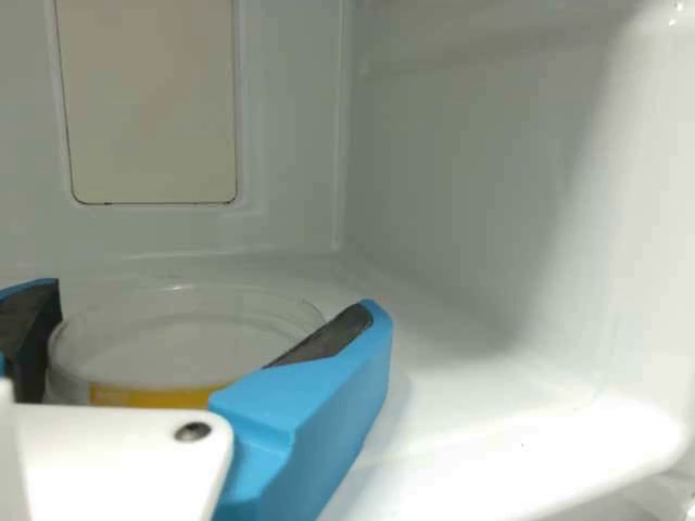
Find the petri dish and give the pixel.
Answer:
[179, 340]

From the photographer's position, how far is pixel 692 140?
0.440ft
